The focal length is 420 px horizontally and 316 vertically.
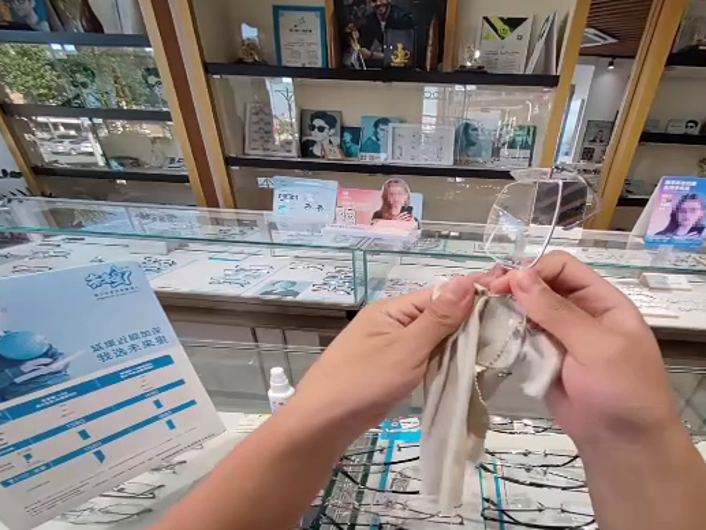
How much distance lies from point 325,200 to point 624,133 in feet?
4.64

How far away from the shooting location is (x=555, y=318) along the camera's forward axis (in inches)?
7.03

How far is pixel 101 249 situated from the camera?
2389 millimetres

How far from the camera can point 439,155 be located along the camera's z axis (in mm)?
2377

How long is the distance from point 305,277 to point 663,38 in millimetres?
1835

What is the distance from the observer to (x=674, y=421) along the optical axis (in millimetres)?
162

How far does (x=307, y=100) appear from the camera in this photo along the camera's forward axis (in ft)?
8.41

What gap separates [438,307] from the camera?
21.7 cm

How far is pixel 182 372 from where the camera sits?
1.644ft

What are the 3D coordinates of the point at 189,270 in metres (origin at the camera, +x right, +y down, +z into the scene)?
(-0.655, 0.047, 1.916)

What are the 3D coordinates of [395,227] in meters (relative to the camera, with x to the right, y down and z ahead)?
(0.167, -0.179, 1.694)

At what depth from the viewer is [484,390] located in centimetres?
21.9

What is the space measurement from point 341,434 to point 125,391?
33.7cm

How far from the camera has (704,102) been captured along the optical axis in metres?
2.09

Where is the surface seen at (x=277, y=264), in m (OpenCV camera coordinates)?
(-0.313, 0.013, 1.953)
